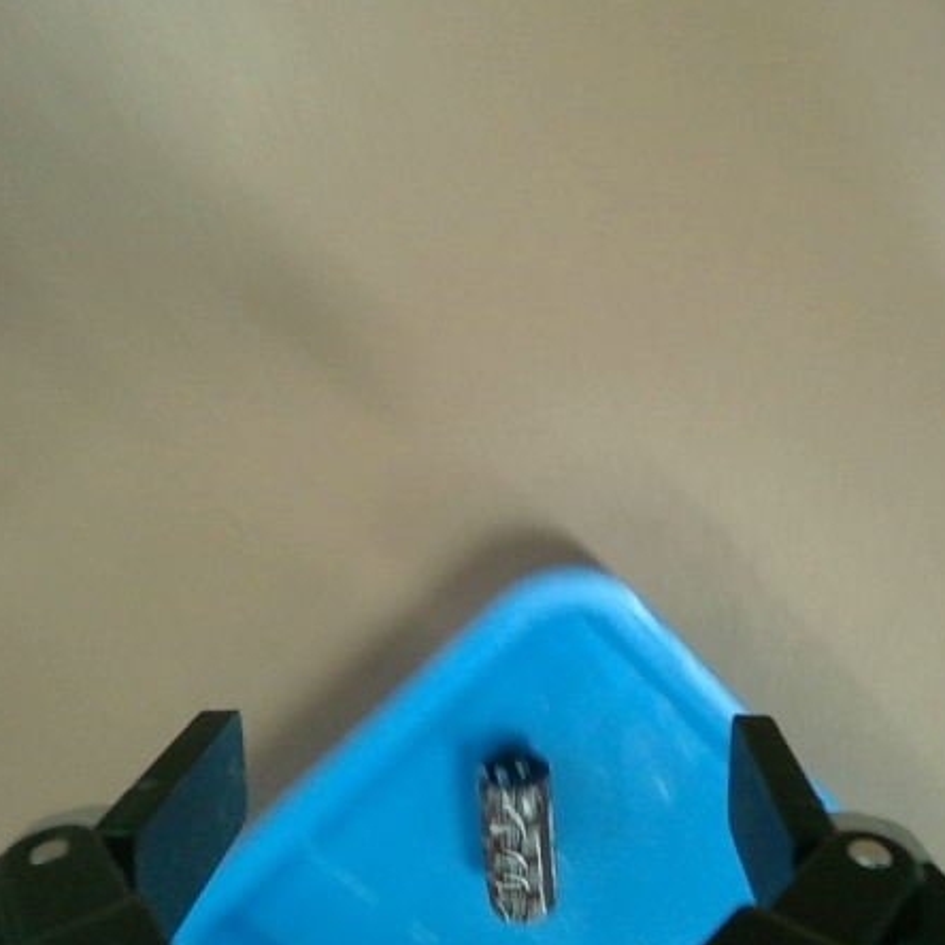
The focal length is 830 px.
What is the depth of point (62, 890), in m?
0.097
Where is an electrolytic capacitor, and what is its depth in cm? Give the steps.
Position in the image: (516, 780)
Edges: (483, 840), (551, 836)
Span in pixels = √((551 − 483)² + (840 − 836)²) = 68 px
Physical span ≈ 2.6 cm
Depth = focal length × physical span ÷ span in pixels = 830 × 2.6 ÷ 68 = 31.7 cm
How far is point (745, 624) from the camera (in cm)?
35.0
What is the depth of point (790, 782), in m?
0.124
